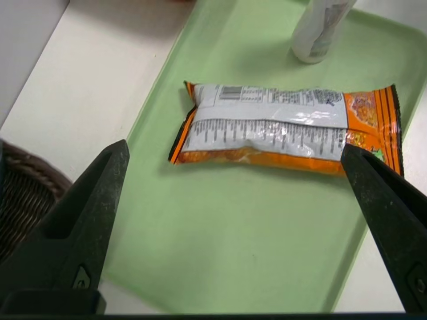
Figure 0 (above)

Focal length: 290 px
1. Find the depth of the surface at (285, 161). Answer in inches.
10.5
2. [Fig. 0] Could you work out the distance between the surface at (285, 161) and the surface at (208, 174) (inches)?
3.5
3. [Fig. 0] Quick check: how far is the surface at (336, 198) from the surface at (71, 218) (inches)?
10.8
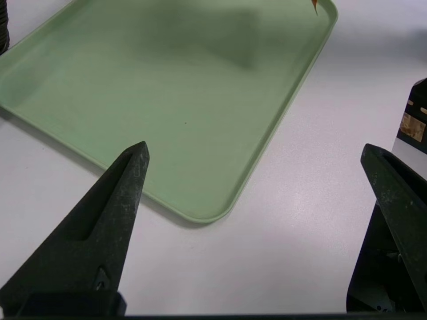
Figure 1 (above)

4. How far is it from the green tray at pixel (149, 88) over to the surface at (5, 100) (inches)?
5.4
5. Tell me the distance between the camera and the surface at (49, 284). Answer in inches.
2.6
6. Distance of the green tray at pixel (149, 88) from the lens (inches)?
12.5
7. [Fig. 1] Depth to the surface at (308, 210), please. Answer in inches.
11.6
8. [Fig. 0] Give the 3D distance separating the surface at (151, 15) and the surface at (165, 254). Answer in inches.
11.3
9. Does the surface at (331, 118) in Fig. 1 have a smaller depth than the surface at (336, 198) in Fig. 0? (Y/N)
N
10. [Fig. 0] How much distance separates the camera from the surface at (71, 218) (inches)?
3.2
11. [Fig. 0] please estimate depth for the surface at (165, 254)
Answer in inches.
12.1
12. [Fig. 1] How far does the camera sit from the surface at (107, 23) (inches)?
13.5
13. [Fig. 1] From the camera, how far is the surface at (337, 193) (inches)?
12.1
